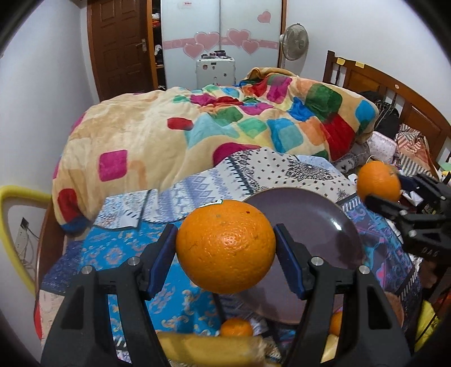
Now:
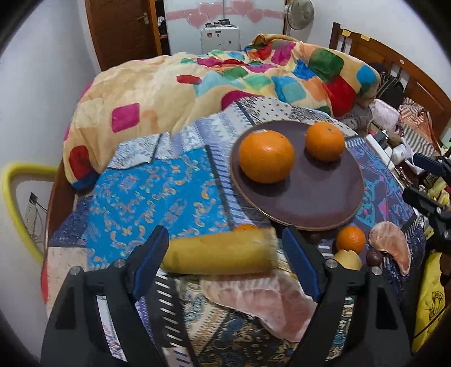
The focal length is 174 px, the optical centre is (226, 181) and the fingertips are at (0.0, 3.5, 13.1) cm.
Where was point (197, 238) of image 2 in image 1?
[184, 337]
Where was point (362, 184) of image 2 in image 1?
[361, 252]
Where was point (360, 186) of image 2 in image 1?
[359, 256]
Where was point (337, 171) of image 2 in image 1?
[335, 244]
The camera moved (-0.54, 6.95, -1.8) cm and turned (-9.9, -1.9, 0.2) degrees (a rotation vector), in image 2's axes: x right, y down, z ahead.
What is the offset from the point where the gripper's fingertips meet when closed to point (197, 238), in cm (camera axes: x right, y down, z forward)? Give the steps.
In image 1: (184, 337)
Lens distortion: too large to triangulate
Estimated depth ≈ 14.1 cm
Right of the camera ≈ -2.4 cm
Down from the camera ≈ 4.8 cm
From the fingertips = (right, down, depth) - fingertips = (-2.4, 4.8, 14.1) - (0.0, 3.5, 13.1) = (-2.4, 1.3, 1.0) cm
Between the fingers? maybe
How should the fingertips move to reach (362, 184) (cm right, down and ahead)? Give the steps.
In image 1: (361, 252)
Lens distortion: too large to triangulate
Estimated depth ≈ 18.4 cm
Right of the camera ≈ 18.8 cm
Down from the camera ≈ 0.3 cm
From the fingertips = (right, down, depth) - fingertips = (18.8, 0.3, 18.4) - (0.0, 3.5, 13.1) = (18.8, -3.2, 5.3) cm
Between the fingers? no
